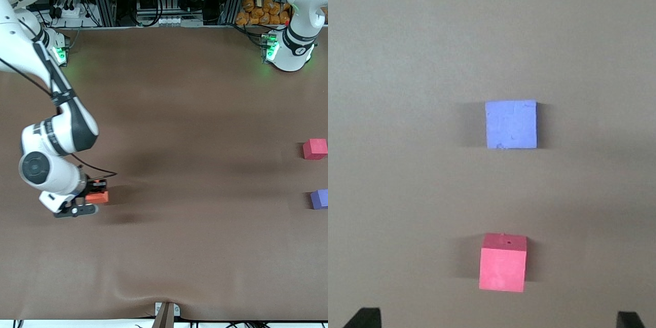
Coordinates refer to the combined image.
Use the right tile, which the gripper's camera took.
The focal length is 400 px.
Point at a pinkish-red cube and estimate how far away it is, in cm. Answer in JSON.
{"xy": [503, 264], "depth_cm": 52.8}
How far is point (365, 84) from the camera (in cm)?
53.8
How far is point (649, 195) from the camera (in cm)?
57.2
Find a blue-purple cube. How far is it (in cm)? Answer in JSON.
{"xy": [512, 126], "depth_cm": 49.1}
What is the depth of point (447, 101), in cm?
54.3
